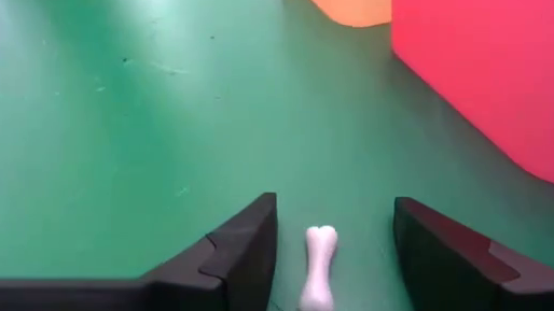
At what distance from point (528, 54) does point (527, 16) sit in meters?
0.011

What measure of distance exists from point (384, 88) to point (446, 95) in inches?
1.01

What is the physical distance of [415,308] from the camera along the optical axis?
87 mm

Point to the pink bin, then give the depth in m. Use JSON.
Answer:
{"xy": [527, 64], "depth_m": 0.096}

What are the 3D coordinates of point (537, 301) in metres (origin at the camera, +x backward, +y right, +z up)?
(-0.046, 0.036, -0.021)

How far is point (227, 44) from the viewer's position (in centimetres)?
17.4

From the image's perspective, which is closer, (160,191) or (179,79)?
(160,191)

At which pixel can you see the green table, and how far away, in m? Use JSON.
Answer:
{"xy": [96, 139], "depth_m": 0.138}

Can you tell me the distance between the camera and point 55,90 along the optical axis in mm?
157

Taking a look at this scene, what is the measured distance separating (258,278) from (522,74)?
0.097 metres

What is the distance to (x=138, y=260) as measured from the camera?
0.106 m

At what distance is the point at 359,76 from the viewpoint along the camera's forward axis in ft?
0.504

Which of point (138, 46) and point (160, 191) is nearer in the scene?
point (160, 191)

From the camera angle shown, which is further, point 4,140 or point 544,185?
point 4,140

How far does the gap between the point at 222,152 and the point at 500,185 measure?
0.324 ft

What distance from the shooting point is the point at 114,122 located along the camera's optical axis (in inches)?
5.65

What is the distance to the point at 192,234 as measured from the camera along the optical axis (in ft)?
0.361

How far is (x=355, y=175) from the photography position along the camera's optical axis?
0.120 m

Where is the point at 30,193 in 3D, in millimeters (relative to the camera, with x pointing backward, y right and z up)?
(-124, -83, -13)
